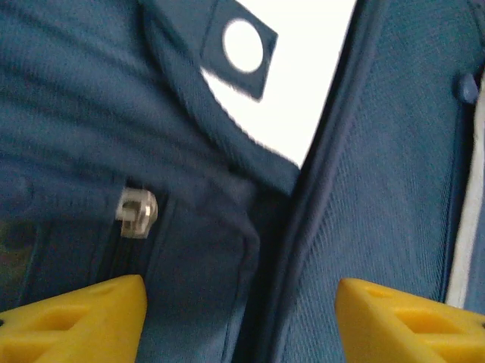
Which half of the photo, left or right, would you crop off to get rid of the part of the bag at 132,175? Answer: Left.
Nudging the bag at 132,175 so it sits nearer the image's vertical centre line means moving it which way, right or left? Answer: Right.
